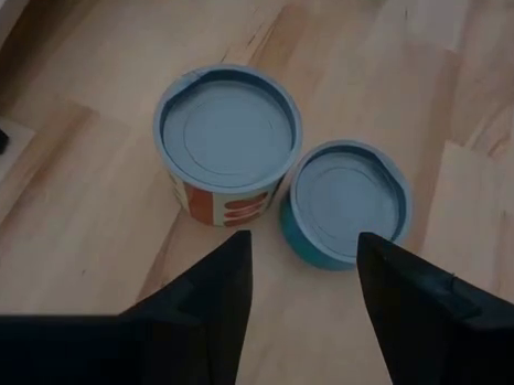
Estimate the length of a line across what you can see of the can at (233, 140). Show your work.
Actual span ≈ 6.3 cm
Endpoints: (167, 167), (299, 115)
Apparent span = sqrt((299 - 167)^2 + (167 - 115)^2) = 142 px
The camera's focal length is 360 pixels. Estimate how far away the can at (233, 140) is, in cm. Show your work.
Distance = focal length * actual span / apparent span = 360 * 6.3 / 142 = 16.0 cm
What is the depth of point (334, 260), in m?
0.177
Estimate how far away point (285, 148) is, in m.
0.165
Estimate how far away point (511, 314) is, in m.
0.061
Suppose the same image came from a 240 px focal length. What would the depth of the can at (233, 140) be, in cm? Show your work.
Distance = focal length * actual span / apparent span = 240 * 6.3 / 142 = 10.6 cm
